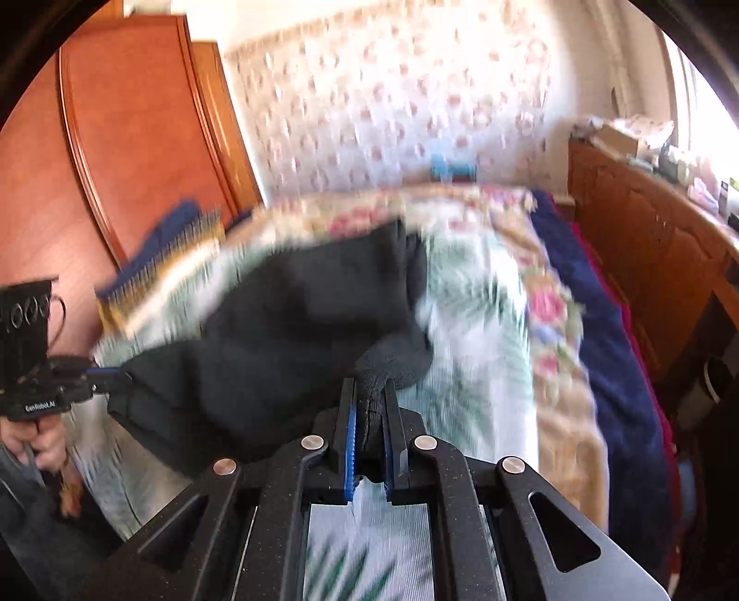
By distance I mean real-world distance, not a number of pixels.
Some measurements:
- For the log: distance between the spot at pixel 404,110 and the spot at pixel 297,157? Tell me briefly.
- Roughly 0.88 meters.
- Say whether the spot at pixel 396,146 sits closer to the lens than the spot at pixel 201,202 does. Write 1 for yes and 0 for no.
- 0
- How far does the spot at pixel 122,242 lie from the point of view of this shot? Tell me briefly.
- Around 0.78 meters.
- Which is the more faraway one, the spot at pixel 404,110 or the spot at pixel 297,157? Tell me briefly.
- The spot at pixel 297,157 is farther.
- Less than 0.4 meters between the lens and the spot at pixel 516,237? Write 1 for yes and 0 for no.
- 0
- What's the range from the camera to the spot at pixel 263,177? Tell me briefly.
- I'd estimate 2.11 meters.
